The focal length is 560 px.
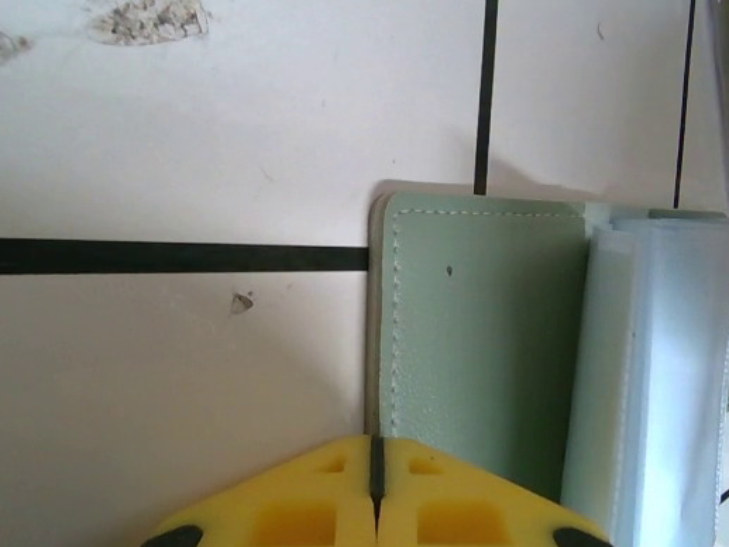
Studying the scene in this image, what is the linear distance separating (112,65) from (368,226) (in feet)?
0.146

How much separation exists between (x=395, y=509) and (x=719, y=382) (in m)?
0.130

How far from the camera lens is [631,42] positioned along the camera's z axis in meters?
0.146

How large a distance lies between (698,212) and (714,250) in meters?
0.050

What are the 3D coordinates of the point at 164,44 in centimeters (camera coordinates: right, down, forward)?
(-2.5, -2.8, 6.8)

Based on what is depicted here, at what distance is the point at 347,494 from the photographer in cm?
7.2

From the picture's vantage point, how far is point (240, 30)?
75 mm

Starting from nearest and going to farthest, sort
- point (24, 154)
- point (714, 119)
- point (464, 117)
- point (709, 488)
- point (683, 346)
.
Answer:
point (24, 154) < point (464, 117) < point (683, 346) < point (709, 488) < point (714, 119)

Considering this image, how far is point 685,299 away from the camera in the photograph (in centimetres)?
13.2

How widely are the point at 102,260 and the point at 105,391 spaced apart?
0.63 inches

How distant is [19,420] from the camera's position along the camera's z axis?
0.205 ft

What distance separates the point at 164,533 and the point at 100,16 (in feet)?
0.196

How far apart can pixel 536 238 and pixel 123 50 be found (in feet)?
0.286

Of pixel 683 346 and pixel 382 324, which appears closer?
pixel 382 324

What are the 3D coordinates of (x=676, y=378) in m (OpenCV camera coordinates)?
(0.074, 0.025, 0.131)

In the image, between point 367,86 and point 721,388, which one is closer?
point 367,86

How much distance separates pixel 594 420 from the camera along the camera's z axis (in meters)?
0.123

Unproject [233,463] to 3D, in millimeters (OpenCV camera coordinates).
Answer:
(-19, 27, 81)

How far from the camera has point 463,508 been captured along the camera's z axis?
71mm

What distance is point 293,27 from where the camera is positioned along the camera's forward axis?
80mm

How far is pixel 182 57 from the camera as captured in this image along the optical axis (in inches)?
2.76

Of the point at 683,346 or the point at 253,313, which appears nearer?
the point at 253,313

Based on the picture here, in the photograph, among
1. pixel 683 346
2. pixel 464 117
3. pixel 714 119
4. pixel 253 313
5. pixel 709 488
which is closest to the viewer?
pixel 253 313
